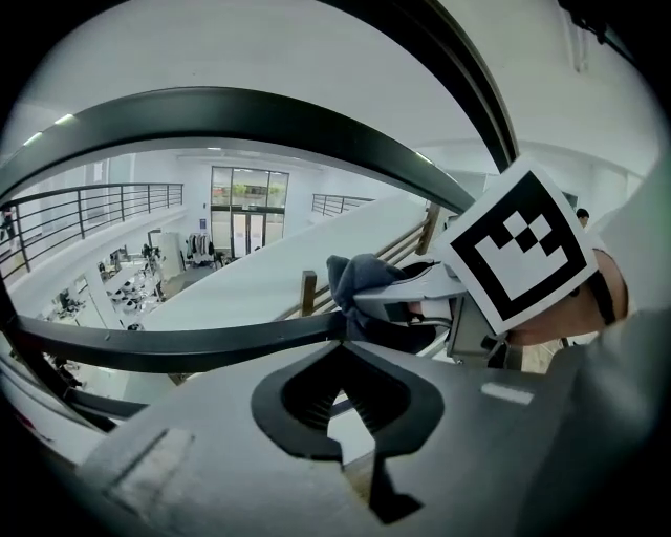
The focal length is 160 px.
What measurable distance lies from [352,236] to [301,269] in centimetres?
71.6

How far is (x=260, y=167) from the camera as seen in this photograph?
19.088 ft

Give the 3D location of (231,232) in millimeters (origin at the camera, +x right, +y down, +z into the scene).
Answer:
(-4860, -1414, 6308)

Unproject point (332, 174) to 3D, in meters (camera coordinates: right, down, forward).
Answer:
(-0.223, -3.514, 5.772)

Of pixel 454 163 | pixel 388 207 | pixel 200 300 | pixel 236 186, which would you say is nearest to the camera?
pixel 200 300

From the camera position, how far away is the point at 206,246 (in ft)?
18.080

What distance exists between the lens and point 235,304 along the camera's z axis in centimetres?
153.3

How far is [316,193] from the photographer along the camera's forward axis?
23.536 ft

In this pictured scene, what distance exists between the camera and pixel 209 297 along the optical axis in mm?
1375

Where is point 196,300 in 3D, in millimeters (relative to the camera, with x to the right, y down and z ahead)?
(-1496, 392, 1317)

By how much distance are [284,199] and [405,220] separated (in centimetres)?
635.3

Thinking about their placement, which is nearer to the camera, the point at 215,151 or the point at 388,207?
the point at 388,207

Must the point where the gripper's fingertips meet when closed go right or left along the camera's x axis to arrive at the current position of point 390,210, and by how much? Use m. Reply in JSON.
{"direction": "right", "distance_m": 0.682}

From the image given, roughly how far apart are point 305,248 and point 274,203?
6.312m

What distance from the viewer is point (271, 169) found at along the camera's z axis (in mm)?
6039

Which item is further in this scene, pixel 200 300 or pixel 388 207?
pixel 388 207

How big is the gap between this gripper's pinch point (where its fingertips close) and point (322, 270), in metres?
1.761

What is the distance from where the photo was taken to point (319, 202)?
6.642 meters

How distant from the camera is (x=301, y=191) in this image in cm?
698.9

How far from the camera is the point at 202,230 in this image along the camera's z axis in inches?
215.34

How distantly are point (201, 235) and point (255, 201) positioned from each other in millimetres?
2721

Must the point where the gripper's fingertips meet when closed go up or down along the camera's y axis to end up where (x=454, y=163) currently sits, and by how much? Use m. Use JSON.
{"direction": "up", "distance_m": 2.683}

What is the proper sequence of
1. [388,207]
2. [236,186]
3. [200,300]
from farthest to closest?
[236,186]
[388,207]
[200,300]

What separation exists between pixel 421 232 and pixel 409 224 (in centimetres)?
34.0

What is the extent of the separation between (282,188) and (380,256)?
6473mm

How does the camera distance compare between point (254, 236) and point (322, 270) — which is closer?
point (322, 270)

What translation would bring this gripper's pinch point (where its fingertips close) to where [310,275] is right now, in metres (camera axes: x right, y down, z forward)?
(-0.309, 0.076, 1.593)
